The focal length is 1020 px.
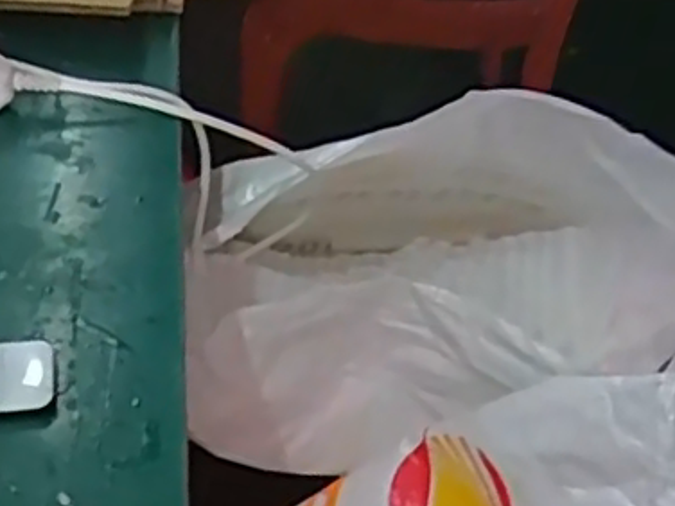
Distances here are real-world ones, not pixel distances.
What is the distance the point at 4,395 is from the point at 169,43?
1.064 ft

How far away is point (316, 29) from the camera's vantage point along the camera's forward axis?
151.7 cm

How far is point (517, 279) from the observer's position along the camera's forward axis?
2.868 feet

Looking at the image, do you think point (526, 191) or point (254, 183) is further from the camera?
point (526, 191)

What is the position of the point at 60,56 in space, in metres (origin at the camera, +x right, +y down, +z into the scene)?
(-0.188, -0.134, 0.680)

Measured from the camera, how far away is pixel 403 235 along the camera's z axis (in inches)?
41.46

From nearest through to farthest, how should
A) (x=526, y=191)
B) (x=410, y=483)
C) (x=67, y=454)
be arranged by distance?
1. (x=67, y=454)
2. (x=410, y=483)
3. (x=526, y=191)

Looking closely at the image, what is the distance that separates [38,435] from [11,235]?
0.131 m

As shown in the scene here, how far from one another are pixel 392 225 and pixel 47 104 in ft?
1.645

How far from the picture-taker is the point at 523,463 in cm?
66.1

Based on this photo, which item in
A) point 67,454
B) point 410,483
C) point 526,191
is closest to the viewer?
point 67,454

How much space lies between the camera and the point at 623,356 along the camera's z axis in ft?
2.785

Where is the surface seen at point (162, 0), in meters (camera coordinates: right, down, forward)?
(-0.113, -0.162, 0.656)

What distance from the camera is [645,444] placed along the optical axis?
2.003 feet

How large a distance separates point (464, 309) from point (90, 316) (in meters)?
0.312

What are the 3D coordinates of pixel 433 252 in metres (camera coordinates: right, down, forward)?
(0.083, 0.000, 0.940)

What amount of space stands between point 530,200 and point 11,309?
0.586 meters

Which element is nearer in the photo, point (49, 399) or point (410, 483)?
point (49, 399)

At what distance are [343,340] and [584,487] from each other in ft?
0.643

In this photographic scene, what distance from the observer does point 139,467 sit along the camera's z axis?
41.6cm

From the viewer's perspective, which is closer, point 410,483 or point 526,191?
point 410,483

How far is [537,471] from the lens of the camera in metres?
0.654

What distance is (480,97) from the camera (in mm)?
694
